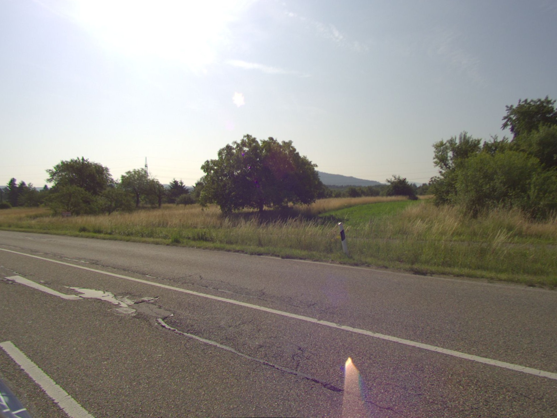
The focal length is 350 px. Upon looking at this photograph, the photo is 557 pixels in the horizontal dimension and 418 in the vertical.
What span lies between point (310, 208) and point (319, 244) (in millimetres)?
23369

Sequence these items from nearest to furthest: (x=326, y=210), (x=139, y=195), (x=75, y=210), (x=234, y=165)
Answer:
(x=234, y=165) → (x=326, y=210) → (x=75, y=210) → (x=139, y=195)

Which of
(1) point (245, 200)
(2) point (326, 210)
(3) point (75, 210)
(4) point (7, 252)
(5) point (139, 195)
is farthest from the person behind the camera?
(5) point (139, 195)

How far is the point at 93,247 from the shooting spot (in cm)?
1385

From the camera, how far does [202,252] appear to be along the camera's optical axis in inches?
459

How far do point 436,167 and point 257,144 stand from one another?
52.8ft

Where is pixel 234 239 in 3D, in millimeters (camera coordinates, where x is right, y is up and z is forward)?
(-1843, -1242, 14302)

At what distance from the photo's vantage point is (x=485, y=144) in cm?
2633

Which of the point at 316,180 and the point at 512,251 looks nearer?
the point at 512,251

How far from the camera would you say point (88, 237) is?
17.9 m

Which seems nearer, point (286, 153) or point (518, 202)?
point (518, 202)

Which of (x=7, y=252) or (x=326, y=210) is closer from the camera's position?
(x=7, y=252)

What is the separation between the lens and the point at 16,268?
9.19 meters

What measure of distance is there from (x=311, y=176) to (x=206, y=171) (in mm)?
9345

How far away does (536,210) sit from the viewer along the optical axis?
16450 millimetres

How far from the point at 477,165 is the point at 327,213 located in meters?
19.1

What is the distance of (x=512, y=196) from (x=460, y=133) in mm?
10964

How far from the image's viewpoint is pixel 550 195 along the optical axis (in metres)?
16.0

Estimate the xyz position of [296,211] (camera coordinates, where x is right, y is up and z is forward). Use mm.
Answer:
(1665, -230, 32754)

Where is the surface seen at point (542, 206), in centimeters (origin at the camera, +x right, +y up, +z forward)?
(1164, 10, 1579)

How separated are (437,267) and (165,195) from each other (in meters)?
58.3

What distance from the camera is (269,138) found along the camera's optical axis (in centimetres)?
3405

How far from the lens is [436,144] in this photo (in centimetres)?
2872
